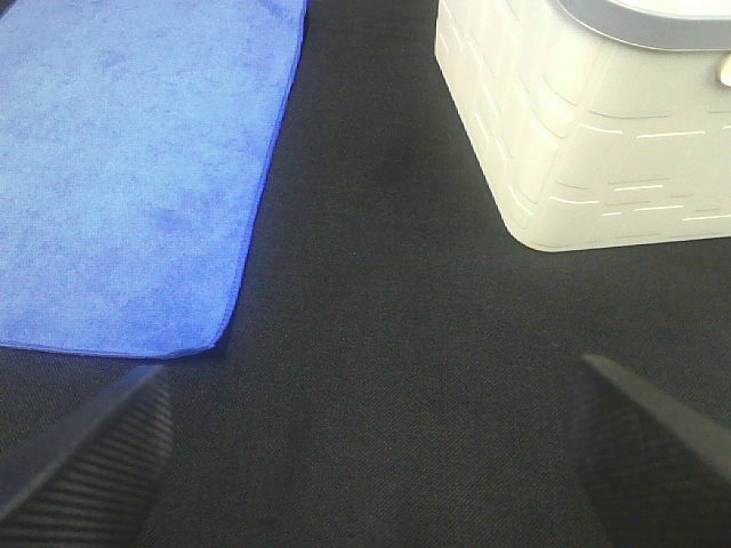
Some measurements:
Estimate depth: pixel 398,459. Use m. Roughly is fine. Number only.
0.34
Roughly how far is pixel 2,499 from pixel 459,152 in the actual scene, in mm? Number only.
481
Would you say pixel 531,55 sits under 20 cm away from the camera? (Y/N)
N
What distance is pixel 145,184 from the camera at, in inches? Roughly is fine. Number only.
18
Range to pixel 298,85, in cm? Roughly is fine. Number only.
57
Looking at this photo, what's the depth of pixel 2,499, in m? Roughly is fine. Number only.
0.07
